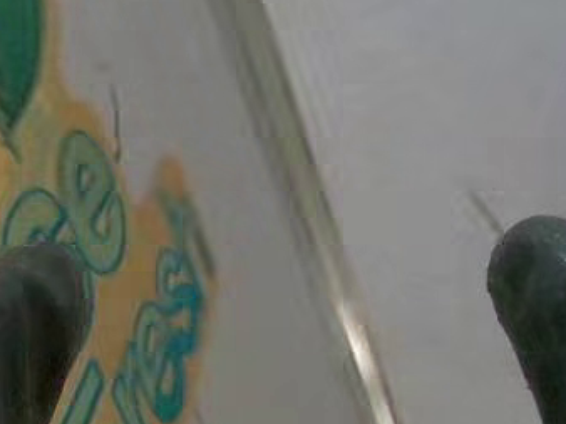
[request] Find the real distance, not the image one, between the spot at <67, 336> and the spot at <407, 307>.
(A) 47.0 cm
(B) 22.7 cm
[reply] (A) 47.0 cm
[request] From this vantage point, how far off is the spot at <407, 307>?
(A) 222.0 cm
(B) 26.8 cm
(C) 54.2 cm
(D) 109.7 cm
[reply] (C) 54.2 cm
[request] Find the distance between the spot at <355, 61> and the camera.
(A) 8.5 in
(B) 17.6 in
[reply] (B) 17.6 in
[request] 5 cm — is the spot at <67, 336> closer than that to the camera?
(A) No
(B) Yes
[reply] (A) No
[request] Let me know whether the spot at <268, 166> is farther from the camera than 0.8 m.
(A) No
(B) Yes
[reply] (A) No
